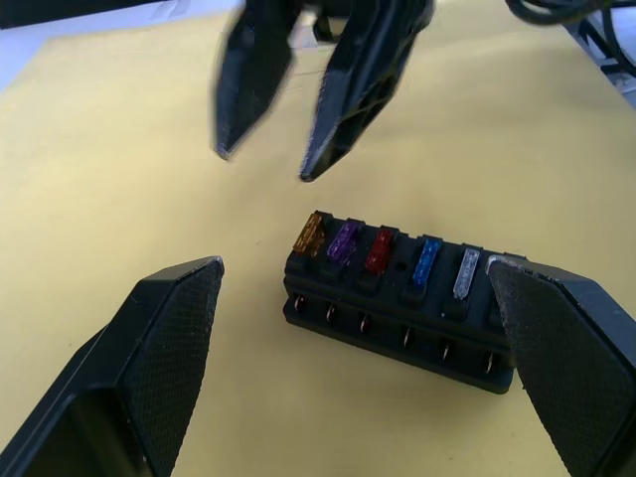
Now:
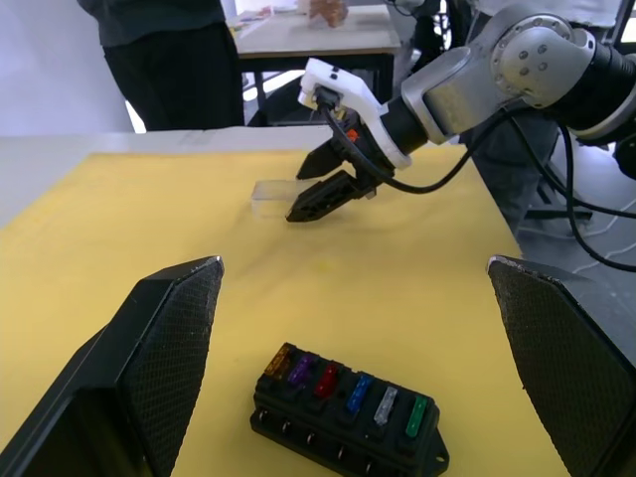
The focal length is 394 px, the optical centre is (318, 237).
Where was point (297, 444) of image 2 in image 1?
[347, 334]
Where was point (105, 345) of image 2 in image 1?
on the gripper
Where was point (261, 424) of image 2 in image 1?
[298, 314]
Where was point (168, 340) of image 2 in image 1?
on the gripper
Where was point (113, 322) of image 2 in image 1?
on the gripper
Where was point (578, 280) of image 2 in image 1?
on the gripper
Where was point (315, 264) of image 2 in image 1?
hidden
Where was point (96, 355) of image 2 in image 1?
on the gripper
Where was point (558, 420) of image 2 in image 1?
on the gripper
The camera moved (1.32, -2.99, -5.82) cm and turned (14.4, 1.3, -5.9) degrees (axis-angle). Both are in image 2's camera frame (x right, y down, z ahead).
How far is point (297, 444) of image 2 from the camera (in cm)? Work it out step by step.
Match in image 1: (347, 334)
Lens distortion: small
Corrected for the turn = (347, 334) rotated by (-14.4, -1.3, 5.9) degrees = (324, 451)
Parallax in x = 324 - 297 = 27 px
Pixels from centre = 324 - 318 = 6 px
Depth = (focal length * move right - pixels from centre * move ahead) / parallax = (394 * 1.32 - 6 * (-5.82)) / 27 = (520.08 - (-34.92)) / 27 = 555 / 27 = 20.6 cm
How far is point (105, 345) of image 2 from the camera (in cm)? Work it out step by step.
Match in image 1: it moves with the camera, so can't triangulate
Depth ≈ 6.0 cm
